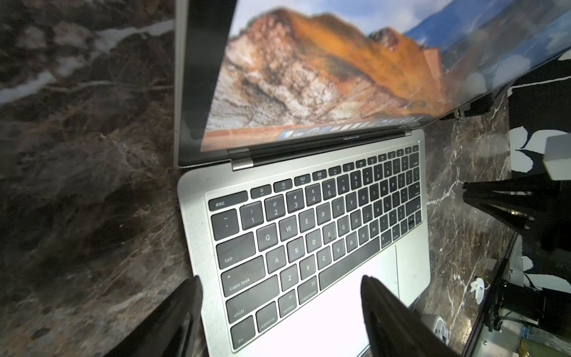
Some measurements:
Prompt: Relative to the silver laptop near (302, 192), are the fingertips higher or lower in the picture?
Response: lower

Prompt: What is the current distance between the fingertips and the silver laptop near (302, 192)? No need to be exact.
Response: 78 millimeters

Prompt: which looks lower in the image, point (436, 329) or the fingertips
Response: point (436, 329)

